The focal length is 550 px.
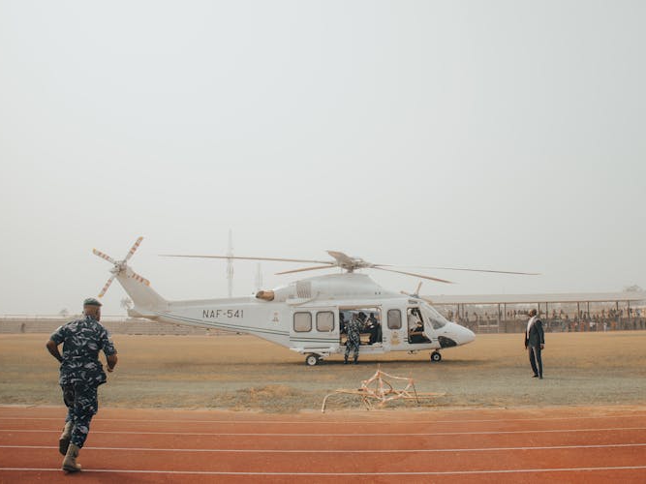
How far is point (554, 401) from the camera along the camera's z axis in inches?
421

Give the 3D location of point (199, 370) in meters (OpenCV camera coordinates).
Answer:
(-4.34, 4.51, 19.36)

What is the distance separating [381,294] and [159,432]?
44.2 feet

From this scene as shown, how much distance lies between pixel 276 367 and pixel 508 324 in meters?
44.5

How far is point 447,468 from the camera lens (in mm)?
6296

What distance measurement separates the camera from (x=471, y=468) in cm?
631

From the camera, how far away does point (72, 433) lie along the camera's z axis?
648 centimetres

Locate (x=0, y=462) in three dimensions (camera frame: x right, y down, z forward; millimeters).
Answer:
(-3961, 2711, 6842)

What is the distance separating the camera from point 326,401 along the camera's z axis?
11.4 meters

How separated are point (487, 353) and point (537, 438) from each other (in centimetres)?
1828

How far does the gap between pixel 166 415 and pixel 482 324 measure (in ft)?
180

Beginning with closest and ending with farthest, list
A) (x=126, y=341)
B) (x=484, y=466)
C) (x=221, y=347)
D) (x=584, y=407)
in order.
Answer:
1. (x=484, y=466)
2. (x=584, y=407)
3. (x=221, y=347)
4. (x=126, y=341)

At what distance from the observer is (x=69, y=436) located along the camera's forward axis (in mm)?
6508

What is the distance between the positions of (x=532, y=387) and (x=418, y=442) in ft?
20.7

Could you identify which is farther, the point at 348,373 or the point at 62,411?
the point at 348,373

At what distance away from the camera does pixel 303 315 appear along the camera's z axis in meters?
21.3

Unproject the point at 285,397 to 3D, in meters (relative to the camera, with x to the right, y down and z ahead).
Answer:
(-0.83, 3.42, 12.07)

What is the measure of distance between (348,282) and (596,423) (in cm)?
1342

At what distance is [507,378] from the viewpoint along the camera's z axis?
14812 mm

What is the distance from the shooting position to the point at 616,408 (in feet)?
31.9

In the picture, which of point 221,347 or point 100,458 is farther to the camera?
point 221,347

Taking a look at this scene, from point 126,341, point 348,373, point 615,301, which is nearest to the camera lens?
point 348,373
